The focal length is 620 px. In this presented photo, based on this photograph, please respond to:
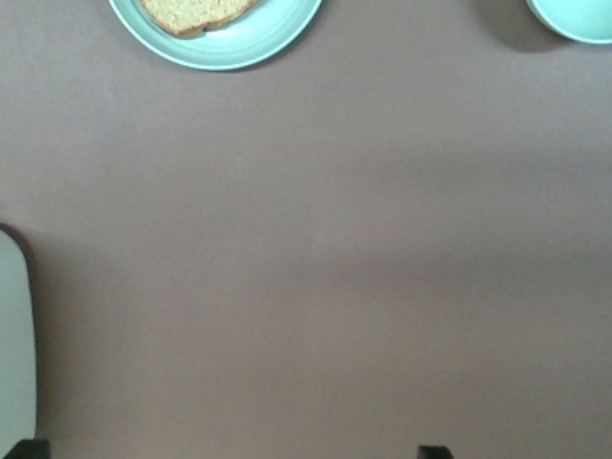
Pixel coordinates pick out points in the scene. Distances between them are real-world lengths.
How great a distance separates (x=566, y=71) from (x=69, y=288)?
1.669 ft

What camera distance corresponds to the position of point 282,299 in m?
0.605

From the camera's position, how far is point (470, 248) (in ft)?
1.973

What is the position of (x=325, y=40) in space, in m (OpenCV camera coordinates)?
(0.016, -0.168, 0.559)

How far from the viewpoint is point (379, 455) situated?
2.103ft

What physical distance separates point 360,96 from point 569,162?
0.205 metres

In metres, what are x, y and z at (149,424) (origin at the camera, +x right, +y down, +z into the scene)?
(-0.162, 0.201, 0.626)

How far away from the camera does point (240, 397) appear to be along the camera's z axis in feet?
2.045

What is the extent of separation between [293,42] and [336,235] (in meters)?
0.182

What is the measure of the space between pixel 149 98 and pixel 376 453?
420mm

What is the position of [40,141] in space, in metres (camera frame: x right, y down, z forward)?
(-0.248, -0.082, 0.566)

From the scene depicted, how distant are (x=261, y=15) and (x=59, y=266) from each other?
304mm

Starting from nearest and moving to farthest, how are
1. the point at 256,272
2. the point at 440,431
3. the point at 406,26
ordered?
the point at 406,26
the point at 256,272
the point at 440,431

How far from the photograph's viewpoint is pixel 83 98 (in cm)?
56.0

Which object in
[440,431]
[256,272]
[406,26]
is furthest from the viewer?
[440,431]

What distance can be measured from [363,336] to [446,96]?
0.241 m

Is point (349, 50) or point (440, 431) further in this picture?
point (440, 431)

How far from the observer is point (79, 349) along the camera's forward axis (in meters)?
0.607

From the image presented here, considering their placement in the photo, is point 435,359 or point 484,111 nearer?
point 484,111

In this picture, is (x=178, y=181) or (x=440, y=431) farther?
(x=440, y=431)

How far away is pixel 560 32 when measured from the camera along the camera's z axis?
1.677ft

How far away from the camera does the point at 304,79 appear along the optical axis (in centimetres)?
56.5

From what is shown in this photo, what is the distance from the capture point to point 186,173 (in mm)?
577
